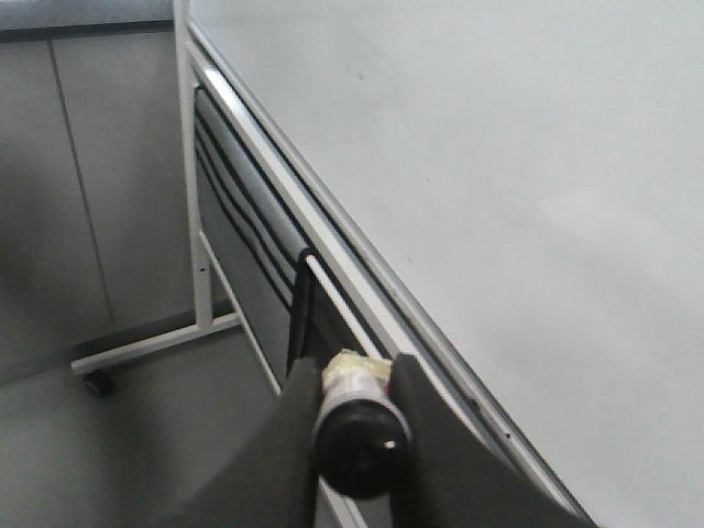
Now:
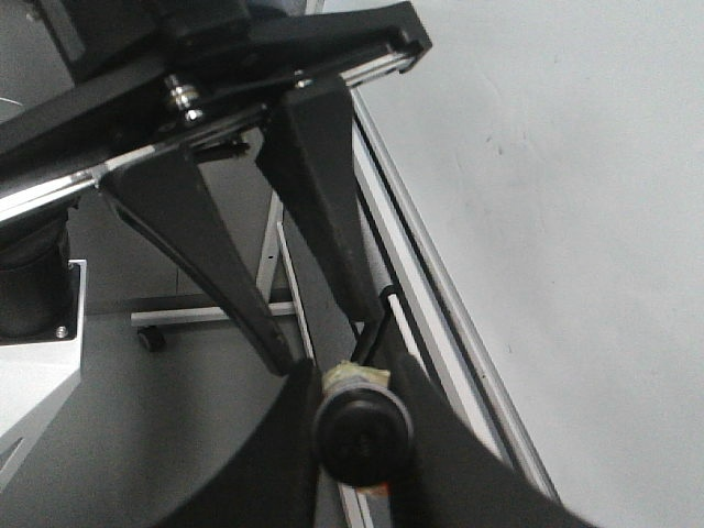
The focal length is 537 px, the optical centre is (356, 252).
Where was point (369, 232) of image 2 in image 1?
[275, 203]
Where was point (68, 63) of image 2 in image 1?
moved
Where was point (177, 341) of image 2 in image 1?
[127, 380]
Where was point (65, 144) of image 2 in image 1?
moved
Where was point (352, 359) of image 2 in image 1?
[292, 335]
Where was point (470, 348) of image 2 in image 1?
[379, 273]
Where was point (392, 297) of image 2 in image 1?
[309, 259]
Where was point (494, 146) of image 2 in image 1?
[354, 74]
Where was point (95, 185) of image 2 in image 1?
moved
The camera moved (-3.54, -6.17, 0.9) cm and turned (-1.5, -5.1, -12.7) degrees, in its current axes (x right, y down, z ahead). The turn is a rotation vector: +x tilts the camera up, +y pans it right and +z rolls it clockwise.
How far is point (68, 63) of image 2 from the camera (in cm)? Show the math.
In image 1: it moved, so can't triangulate
Estimated depth ≈ 14.1 cm
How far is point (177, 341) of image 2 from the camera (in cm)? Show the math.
In image 1: (127, 380)
Lens distortion: small
Without the rotation = (127, 380) rotated by (1.5, 5.1, 12.7) degrees = (162, 315)
Disparity in y = 315 - 341 = -26 px
Pixels from centre = 315 - 252 = 63 px
Depth = (focal length * move down - pixels from centre * move ahead) / disparity = (537 * (-6.17) - 63 * 0.9) / (-26) = (-3313.29 - 56.7) / (-26) = -3369.99 / (-26) = 129.6 cm
